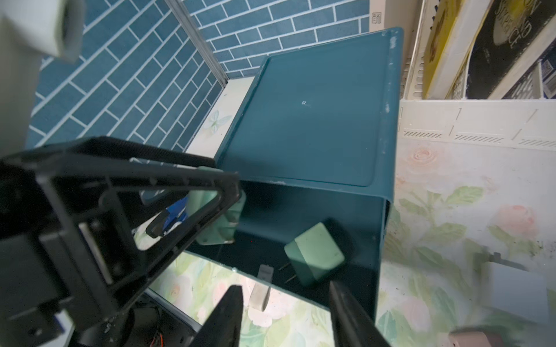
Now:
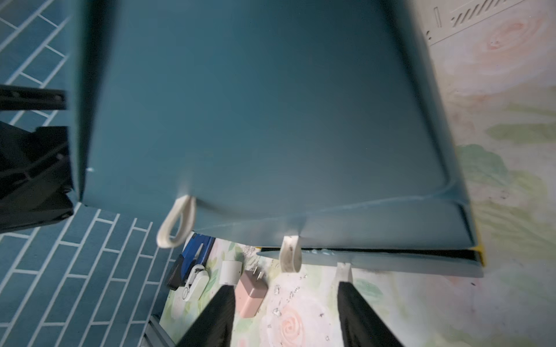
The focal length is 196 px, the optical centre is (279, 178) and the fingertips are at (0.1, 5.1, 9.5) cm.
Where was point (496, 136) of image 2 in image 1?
[401, 204]
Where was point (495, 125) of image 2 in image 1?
[403, 198]
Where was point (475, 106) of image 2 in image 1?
[398, 185]
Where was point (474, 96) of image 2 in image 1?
[400, 179]
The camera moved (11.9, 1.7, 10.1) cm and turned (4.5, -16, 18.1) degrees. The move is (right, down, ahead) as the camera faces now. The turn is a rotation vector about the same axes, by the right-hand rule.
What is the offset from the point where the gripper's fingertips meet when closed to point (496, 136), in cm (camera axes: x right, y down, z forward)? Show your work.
Match in image 1: (401, 204)
Lens distortion: small, but non-square pixels can throw off triangulation
Depth ≈ 16.9 cm
Right of the camera ≈ 18.8 cm
Down from the camera ≈ -3.4 cm
Offset = (right, down, depth) − fingertips = (18.8, -3.4, 16.9) − (0.1, 5.1, 9.5) = (18.7, -8.5, 7.4) cm
Between the fingers? no
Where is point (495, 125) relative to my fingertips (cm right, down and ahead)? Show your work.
Match in image 1: (403, 198)
Lens distortion: small, but non-square pixels can throw off triangulation
Depth ≈ 17.3 cm
Right of the camera ≈ 19.2 cm
Down from the camera ≈ -4.5 cm
Offset = (right, down, depth) − fingertips = (19.2, -4.5, 17.3) − (0.1, 5.1, 9.5) = (19.1, -9.6, 7.8) cm
Between the fingers? no
